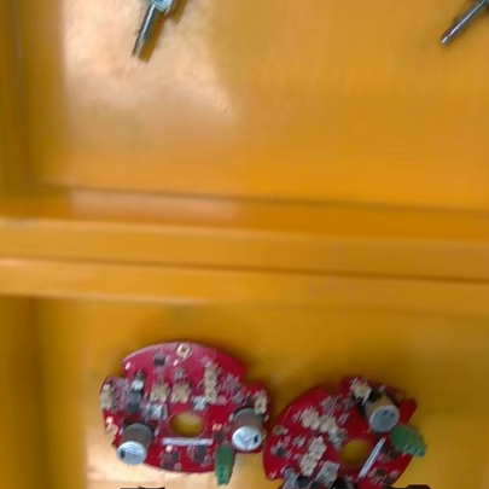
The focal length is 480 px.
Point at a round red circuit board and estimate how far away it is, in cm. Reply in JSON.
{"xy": [184, 406], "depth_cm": 25.5}
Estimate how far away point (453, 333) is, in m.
0.260
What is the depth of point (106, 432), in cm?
27.0
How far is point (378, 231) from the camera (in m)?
0.191
